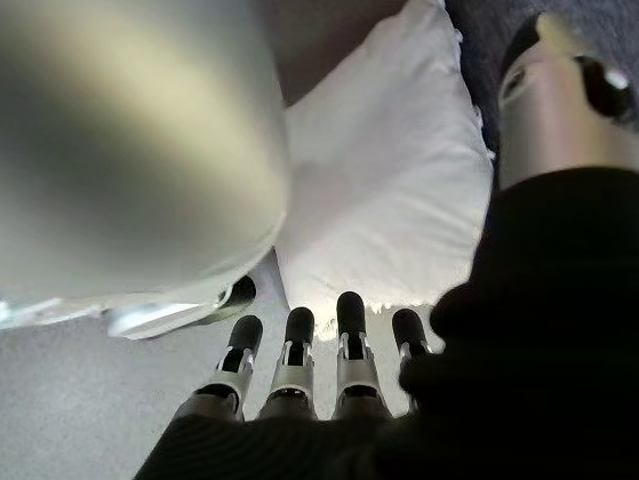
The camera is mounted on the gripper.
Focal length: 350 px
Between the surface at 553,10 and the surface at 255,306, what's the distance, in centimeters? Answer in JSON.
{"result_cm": 51.3}
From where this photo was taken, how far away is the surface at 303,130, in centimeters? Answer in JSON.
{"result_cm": 46.2}
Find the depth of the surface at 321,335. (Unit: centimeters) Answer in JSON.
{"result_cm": 54.0}
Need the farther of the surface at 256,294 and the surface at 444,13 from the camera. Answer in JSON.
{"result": "surface at 256,294"}
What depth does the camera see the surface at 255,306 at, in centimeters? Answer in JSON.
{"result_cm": 56.3}
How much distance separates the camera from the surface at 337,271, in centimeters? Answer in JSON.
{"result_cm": 46.5}
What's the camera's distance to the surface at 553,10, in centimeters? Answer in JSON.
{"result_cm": 31.3}
